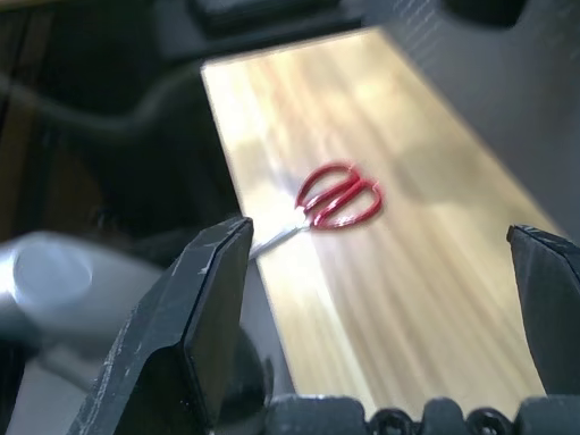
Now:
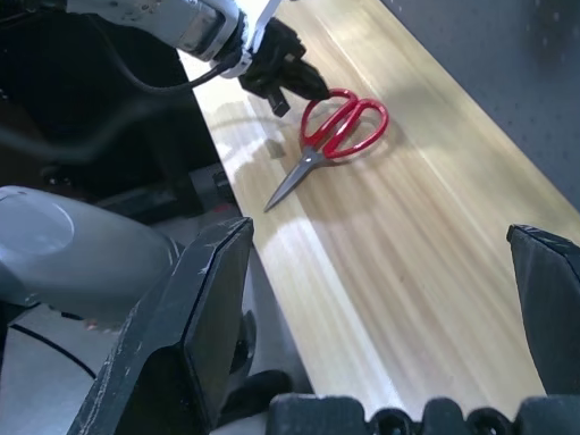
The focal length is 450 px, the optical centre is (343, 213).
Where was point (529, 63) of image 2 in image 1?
[542, 121]
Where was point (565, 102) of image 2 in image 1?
[579, 161]
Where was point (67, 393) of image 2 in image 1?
hidden
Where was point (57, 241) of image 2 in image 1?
[76, 287]
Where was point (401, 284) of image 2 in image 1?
[407, 343]
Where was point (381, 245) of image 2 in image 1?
[390, 302]
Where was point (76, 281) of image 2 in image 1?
[91, 326]
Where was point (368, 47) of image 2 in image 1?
[388, 103]
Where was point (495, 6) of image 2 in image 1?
[508, 66]
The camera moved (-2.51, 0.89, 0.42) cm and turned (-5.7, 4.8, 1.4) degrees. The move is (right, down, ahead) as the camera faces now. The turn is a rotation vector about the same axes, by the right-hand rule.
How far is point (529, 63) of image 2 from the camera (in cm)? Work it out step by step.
In image 1: (542, 121)
Lens distortion: small
Corrected for the turn = (542, 121) rotated by (5.7, -4.8, -1.4) degrees = (500, 73)
Parallax in x = 500 - 529 = -29 px
Pixels from centre = 500 - 343 = 157 px
Depth = (focal length * move right - pixels from centre * move ahead) / parallax = (450 * (-2.51) - 157 * 0.42) / (-29) = (-1129.5 - 65.94) / (-29) = -1195.44 / (-29) = 41.2 cm
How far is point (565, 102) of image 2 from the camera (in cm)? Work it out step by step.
In image 1: (579, 161)
Lens distortion: small
Corrected for the turn = (579, 161) rotated by (5.7, -4.8, -1.4) degrees = (534, 113)
Parallax in x = 534 - 565 = -31 px
Pixels from centre = 534 - 343 = 191 px
Depth = (focal length * move right - pixels from centre * move ahead) / parallax = (450 * (-2.51) - 191 * 0.42) / (-31) = (-1129.5 - 80.22) / (-31) = -1209.72 / (-31) = 39.0 cm
